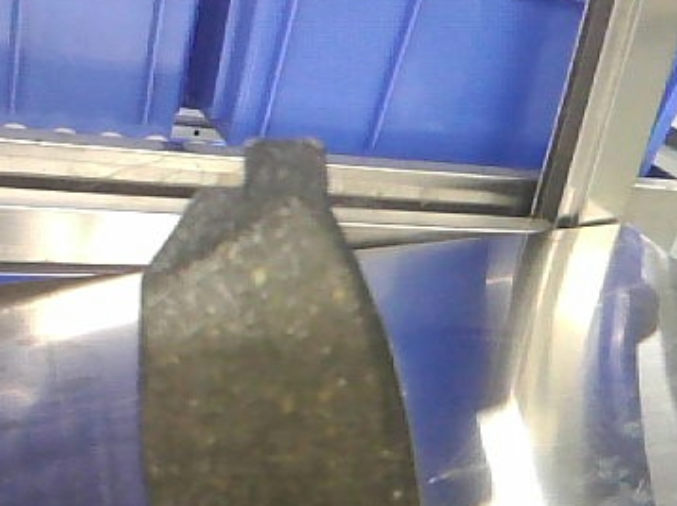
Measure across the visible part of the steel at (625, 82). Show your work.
Actual size ≈ 7.1 cm
Endpoints: (574, 68), (662, 92)
Size in the image = √((662 - 574)² + (92 - 68)²) = 91 px
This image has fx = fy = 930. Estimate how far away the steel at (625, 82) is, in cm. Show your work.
Distance from the camera = focal length × actual size / size in the image = 930 × 7.1 / 91 = 72.6 cm
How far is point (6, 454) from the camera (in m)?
0.47
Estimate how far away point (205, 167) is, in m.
0.66
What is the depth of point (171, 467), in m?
0.10
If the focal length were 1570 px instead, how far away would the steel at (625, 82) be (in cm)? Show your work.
Distance from the camera = focal length × actual size / size in the image = 1570 × 7.1 / 91 = 122.5 cm
